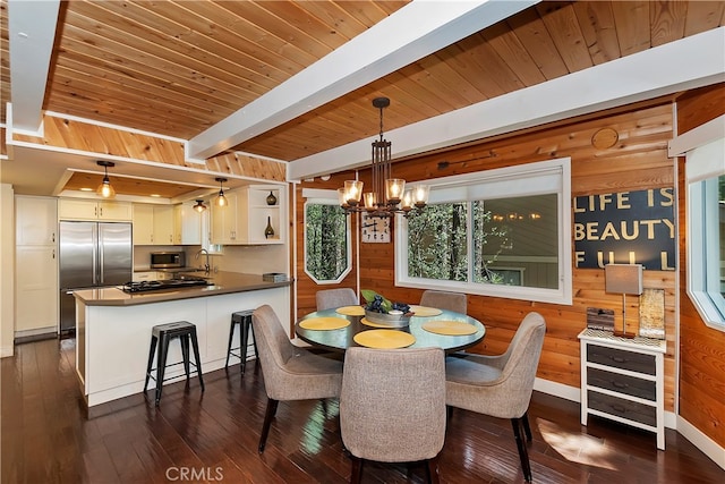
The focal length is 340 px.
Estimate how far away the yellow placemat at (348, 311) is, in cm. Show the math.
Endpoints: (335, 311), (365, 311)
Actual size ≈ 27.0 cm
Size in pixels = 365 − 335 = 30 px
Distance from the camera = focal length × actual size ÷ size in pixels = 340 × 27.0 ÷ 30 = 306.0 cm
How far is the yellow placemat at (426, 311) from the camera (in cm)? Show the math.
Endpoints: (410, 310), (442, 312)
Actual size ≈ 28.4 cm
Size in pixels = √((442 − 410)² + (312 − 310)²) = 32 px
Distance from the camera = focal length × actual size ÷ size in pixels = 340 × 28.4 ÷ 32 = 301.8 cm
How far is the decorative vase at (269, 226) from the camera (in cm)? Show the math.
Endpoints: (268, 216), (269, 238)
Actual size ≈ 29.4 cm
Size in pixels = √((269 − 268)² + (238 − 216)²) = 22 px
Distance from the camera = focal length × actual size ÷ size in pixels = 340 × 29.4 ÷ 22 = 454.4 cm
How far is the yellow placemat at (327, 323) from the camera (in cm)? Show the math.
Endpoints: (298, 324), (349, 324)
Actual size ≈ 40.2 cm
Size in pixels = 349 − 298 = 51 px
Distance from the camera = focal length × actual size ÷ size in pixels = 340 × 40.2 ÷ 51 = 268.0 cm
